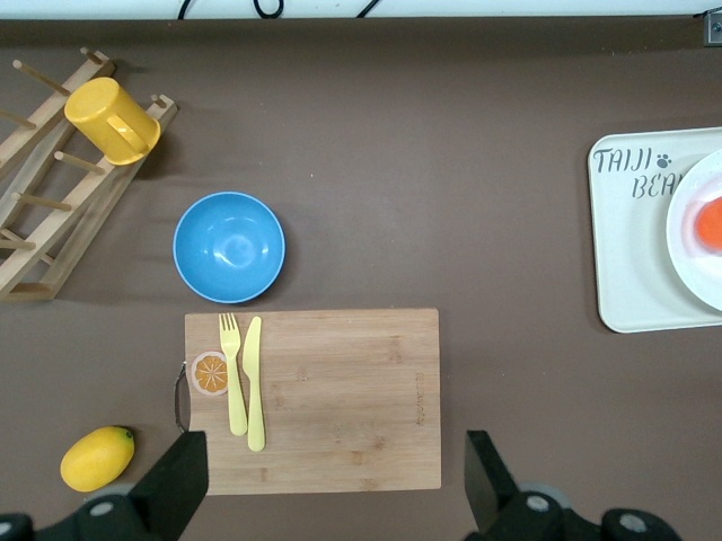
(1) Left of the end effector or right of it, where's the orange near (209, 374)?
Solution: left
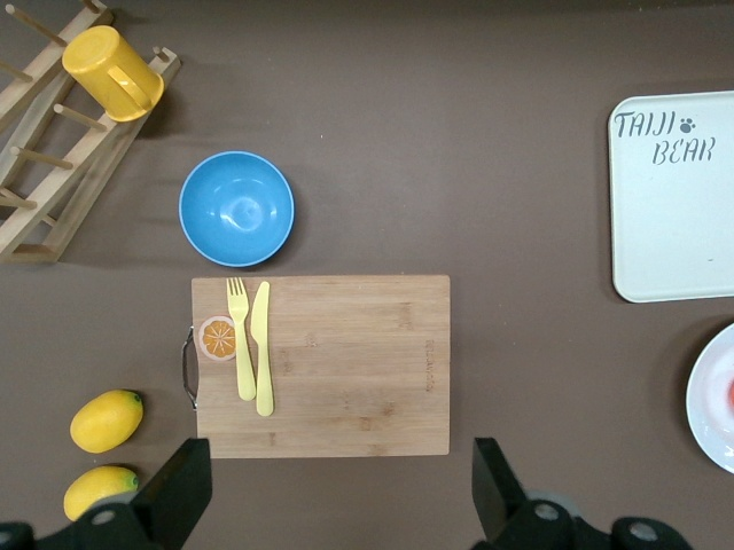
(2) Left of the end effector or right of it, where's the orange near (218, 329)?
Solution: left
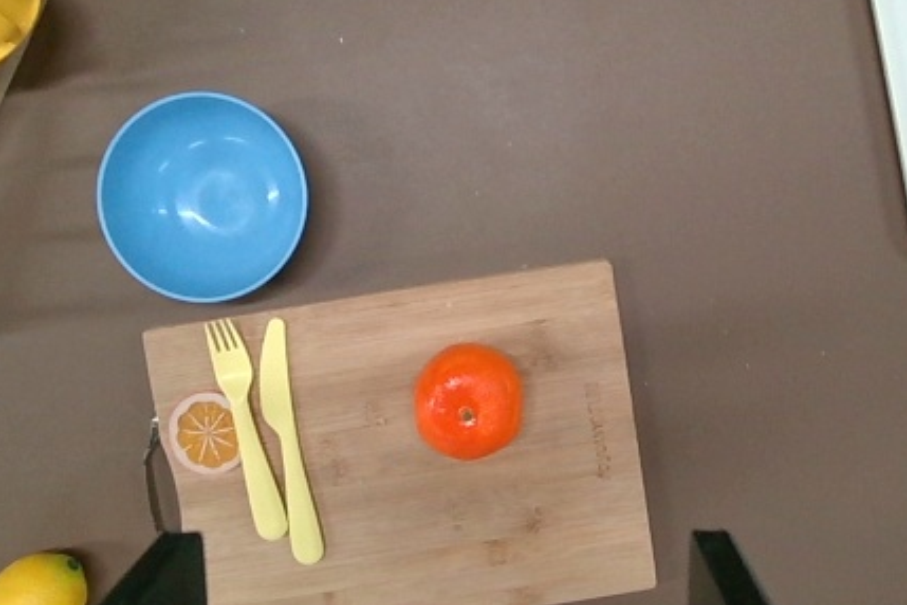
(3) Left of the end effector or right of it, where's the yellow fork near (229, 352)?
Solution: left
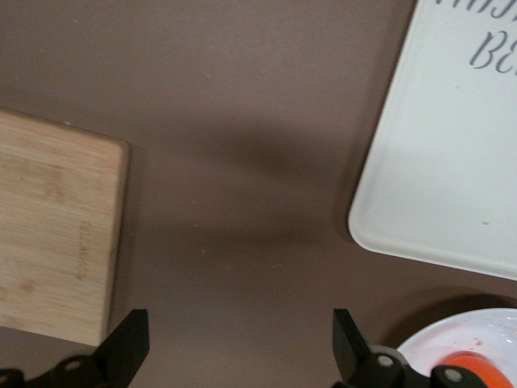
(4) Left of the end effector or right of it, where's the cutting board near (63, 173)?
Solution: left
